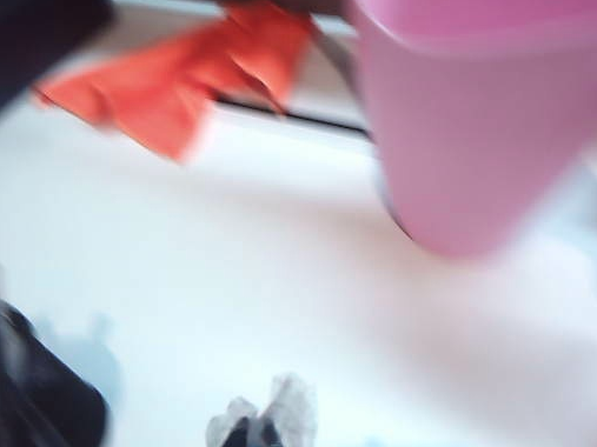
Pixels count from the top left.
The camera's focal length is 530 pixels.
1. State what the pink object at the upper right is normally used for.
Holding or storing things
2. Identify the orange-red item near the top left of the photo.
It looks like a crumpled piece of cloth or similar soft, thin material.
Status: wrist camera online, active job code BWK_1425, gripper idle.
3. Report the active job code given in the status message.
The active job code is BWK_1425.
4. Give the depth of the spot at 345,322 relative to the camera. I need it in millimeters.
349
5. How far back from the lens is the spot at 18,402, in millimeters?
262
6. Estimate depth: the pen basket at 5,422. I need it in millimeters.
260
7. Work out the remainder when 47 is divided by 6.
The remainder is 5.
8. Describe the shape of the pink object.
It tapers from a wider top to a narrower, rounded base.
